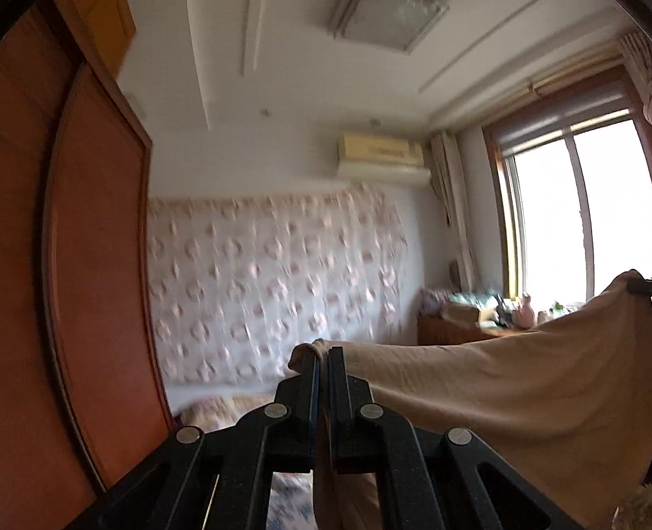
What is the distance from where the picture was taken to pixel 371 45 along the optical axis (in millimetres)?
1340

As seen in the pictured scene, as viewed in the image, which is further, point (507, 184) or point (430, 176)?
point (430, 176)

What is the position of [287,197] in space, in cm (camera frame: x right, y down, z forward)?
(-29.7, -52.1, 214.9)

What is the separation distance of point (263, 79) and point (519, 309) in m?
2.35

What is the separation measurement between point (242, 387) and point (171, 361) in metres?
0.59

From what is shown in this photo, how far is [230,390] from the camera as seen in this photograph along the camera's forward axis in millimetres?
1969

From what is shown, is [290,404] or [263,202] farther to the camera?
[263,202]

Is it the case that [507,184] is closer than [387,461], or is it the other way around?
[387,461]

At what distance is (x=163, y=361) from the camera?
1835 mm

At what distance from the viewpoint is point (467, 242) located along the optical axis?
7.394ft

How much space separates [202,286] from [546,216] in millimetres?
2639

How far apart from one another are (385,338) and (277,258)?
112.5cm

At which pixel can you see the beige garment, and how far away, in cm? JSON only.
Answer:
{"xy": [491, 391], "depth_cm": 13.9}

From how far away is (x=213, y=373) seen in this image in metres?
1.95

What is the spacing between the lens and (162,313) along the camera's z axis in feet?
6.08

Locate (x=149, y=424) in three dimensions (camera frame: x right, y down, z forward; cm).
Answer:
(-69.1, 60.2, 81.6)

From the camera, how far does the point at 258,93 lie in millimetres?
1717

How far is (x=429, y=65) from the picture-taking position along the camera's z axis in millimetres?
1497
